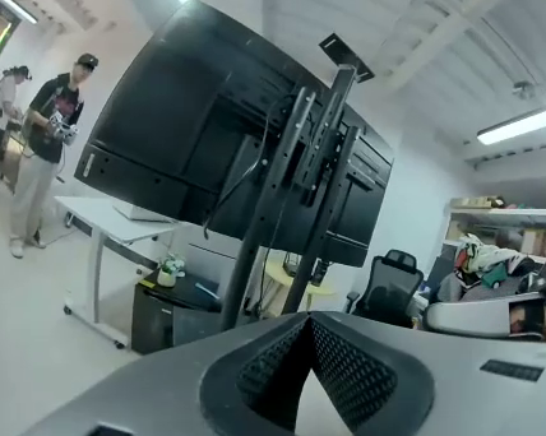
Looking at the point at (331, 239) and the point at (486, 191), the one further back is the point at (486, 191).
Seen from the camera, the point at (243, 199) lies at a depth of 58.3 cm.
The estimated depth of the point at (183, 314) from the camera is 70.2 cm.
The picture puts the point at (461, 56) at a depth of 86.1 cm.
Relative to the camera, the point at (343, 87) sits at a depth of 57.7 cm.
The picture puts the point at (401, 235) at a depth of 188.7 cm.
